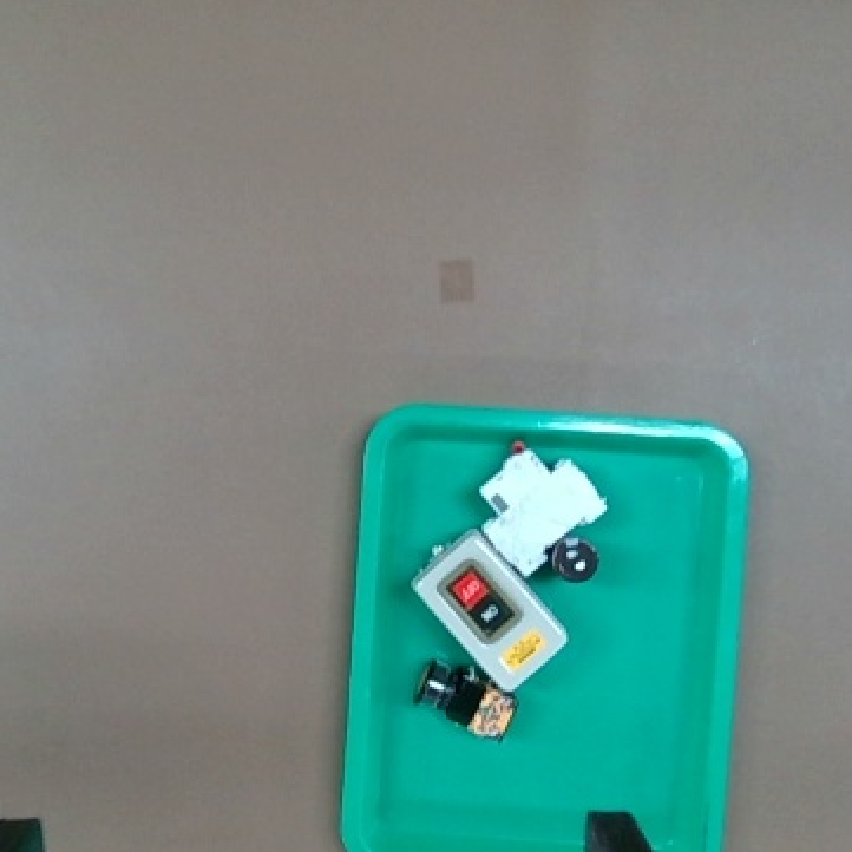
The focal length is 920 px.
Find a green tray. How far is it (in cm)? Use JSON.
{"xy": [624, 718], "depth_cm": 65.0}
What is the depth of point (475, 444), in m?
0.65
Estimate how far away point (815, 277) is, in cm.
64.2
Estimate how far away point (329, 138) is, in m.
0.65
